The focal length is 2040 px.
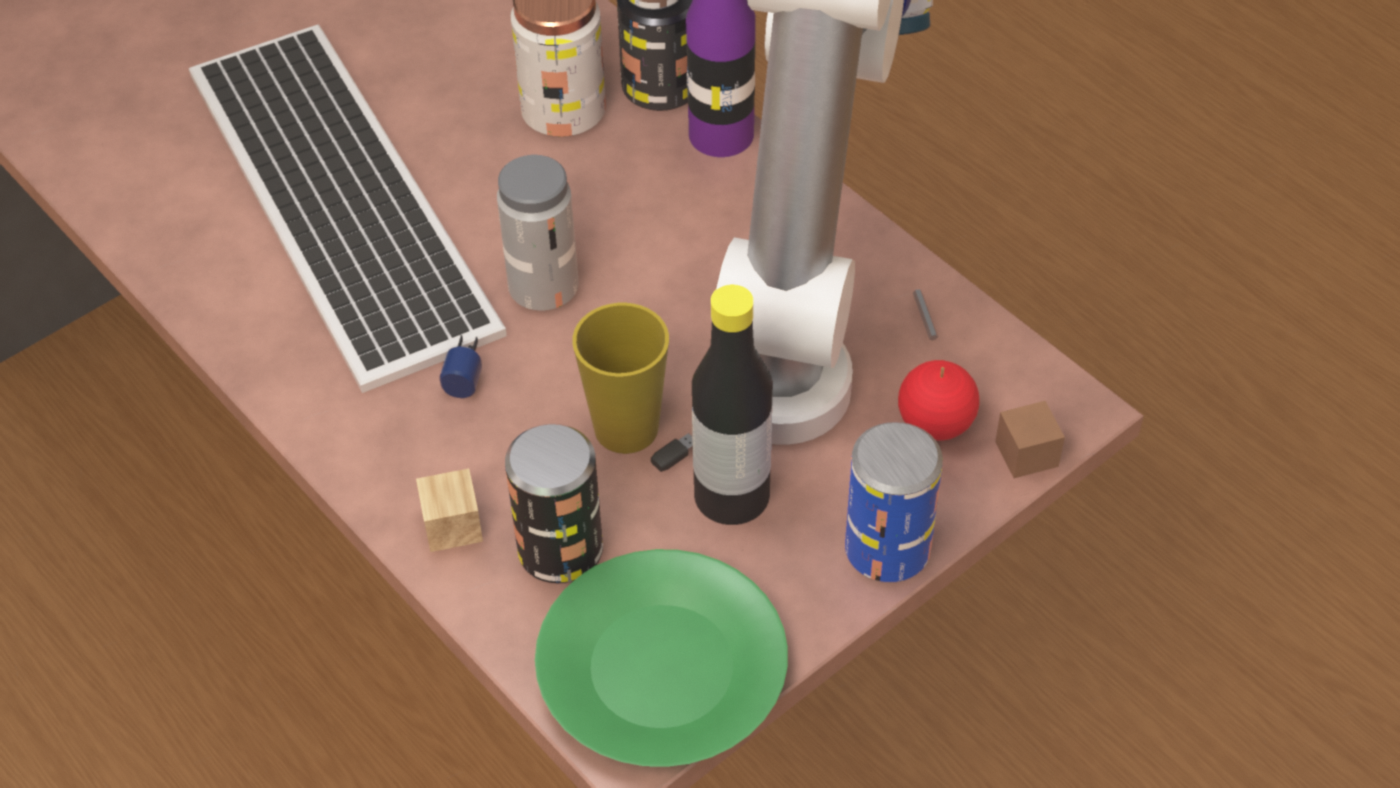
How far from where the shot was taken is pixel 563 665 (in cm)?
149.5

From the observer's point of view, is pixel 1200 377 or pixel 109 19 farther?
pixel 1200 377

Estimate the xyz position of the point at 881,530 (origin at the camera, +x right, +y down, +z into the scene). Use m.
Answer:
(0.133, 0.100, 1.497)

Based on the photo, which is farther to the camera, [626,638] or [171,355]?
[171,355]

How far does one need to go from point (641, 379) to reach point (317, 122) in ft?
1.607

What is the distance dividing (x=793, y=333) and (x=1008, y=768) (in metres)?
0.909

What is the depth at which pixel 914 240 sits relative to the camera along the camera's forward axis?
5.826 feet

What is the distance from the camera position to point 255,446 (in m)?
2.574

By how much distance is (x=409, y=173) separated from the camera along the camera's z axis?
1.816 m

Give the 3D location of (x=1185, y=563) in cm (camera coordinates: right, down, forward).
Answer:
(58.4, 20.4, 244.7)

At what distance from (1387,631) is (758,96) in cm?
116.8

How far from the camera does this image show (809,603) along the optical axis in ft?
5.058

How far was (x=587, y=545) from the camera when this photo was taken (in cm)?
152.8

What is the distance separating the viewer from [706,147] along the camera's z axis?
1.837 metres

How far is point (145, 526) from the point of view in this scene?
249.8 cm

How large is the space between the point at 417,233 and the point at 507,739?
760 mm

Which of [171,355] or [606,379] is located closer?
[606,379]
